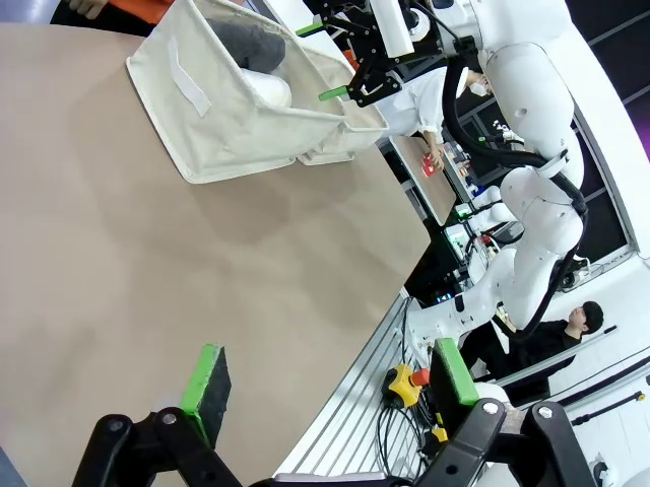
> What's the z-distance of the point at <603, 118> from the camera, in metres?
2.956 m.
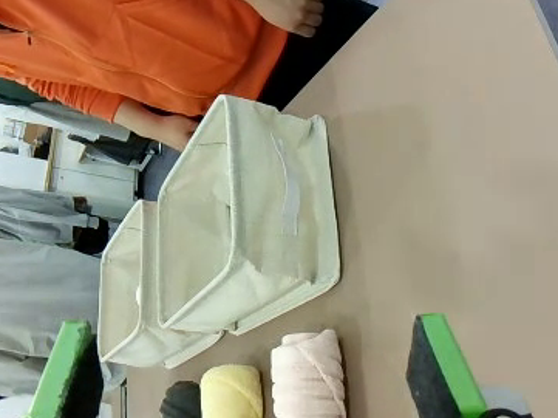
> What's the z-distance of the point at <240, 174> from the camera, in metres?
0.576 m.
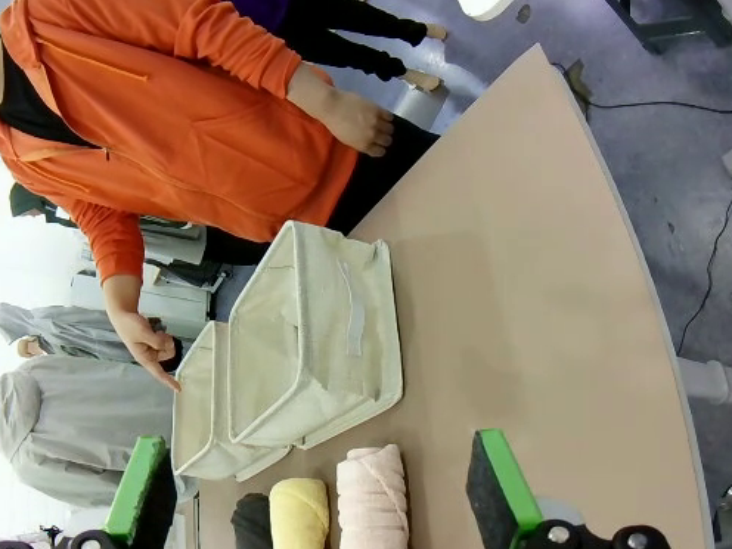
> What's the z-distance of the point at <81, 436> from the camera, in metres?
1.343 m.
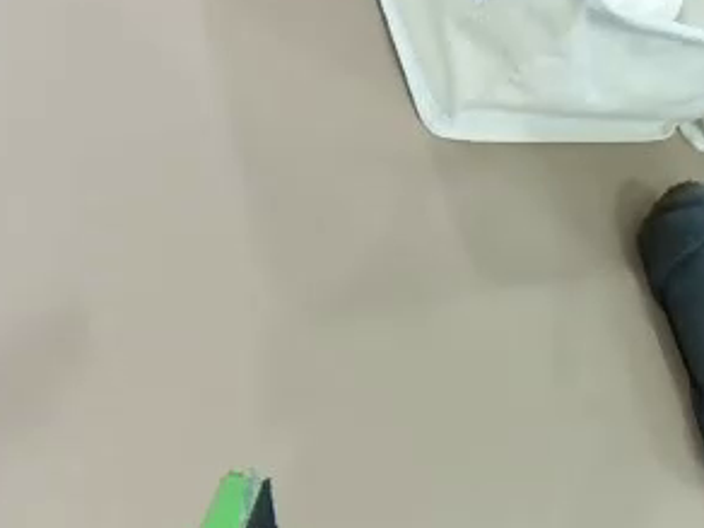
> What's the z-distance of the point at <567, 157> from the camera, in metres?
0.581 m.
